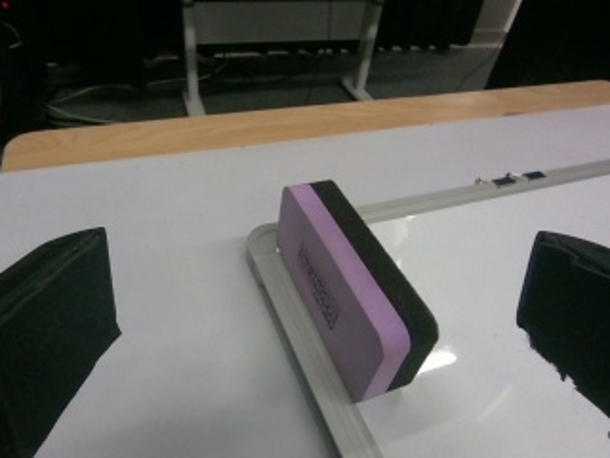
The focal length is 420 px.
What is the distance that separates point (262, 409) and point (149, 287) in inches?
3.82

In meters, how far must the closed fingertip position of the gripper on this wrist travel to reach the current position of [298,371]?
0.115

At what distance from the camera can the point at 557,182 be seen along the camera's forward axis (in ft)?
1.154

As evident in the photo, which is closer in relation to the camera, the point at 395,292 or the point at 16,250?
the point at 395,292

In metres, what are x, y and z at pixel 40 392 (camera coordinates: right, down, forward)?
(-0.042, 0.026, 0.062)

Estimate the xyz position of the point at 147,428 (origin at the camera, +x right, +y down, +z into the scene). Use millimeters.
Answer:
(-70, 89, 179)

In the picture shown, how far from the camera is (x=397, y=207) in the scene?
0.989ft

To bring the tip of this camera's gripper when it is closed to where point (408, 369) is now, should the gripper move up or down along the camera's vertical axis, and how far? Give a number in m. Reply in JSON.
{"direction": "down", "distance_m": 0.052}

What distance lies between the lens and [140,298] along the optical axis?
0.751 feet

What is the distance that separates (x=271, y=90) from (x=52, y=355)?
196.2 centimetres

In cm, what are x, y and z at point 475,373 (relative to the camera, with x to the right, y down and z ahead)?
(8.5, 7.2, 21.2)

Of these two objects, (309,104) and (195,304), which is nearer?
(195,304)

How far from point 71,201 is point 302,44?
1692mm

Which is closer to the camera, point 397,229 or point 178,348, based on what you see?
point 178,348

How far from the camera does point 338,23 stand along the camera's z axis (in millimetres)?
1749

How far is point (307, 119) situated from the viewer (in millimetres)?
442

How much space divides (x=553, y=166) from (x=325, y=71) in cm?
190.1

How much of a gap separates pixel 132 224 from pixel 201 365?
11.7 cm

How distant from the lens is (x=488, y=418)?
7.70 inches

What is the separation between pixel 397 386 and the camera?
189mm

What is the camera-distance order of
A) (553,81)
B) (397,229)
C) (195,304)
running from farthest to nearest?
(553,81) > (397,229) > (195,304)

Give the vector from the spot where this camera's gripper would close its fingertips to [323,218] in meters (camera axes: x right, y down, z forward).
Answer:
(0.007, -0.013, 0.094)

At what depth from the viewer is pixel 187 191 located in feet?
0.993

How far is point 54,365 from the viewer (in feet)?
0.215

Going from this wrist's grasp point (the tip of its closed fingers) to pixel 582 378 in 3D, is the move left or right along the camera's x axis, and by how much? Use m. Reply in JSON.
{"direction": "right", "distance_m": 0.050}

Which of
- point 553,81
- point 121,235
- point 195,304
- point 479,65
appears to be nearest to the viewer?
point 195,304

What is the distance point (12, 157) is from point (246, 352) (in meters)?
0.293
